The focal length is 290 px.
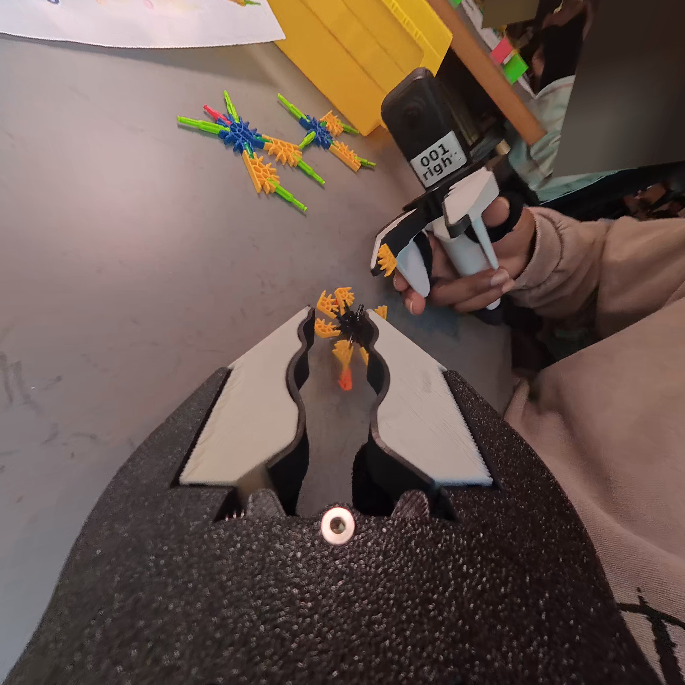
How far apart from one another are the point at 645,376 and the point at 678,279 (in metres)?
0.13

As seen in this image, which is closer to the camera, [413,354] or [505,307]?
[413,354]

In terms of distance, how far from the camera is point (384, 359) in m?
0.10

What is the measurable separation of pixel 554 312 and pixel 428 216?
0.24 metres

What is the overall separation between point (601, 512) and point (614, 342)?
0.17 m

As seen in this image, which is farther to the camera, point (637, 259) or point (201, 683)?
point (637, 259)

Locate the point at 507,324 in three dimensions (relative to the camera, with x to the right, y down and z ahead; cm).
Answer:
(21.9, -2.3, 38.1)

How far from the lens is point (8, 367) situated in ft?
0.38

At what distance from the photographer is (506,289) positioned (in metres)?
0.25

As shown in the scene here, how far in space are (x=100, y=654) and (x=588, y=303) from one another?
1.518ft

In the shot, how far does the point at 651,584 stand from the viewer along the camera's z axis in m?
0.16

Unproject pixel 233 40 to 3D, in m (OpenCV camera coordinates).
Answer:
(-0.096, -0.265, 0.255)

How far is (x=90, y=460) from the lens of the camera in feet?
0.39

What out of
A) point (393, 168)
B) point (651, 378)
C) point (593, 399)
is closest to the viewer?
point (651, 378)

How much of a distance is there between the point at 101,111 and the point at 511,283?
1.043 ft

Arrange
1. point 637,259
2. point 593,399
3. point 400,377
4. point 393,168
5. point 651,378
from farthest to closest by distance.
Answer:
point 393,168 → point 637,259 → point 593,399 → point 651,378 → point 400,377

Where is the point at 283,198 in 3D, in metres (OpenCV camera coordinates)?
(-0.050, -0.121, 0.244)

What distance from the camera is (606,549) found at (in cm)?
18.2

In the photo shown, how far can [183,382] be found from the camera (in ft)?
0.49

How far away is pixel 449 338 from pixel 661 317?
185 mm

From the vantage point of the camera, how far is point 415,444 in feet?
0.23

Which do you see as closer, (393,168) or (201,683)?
(201,683)

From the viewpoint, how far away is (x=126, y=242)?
0.16 m
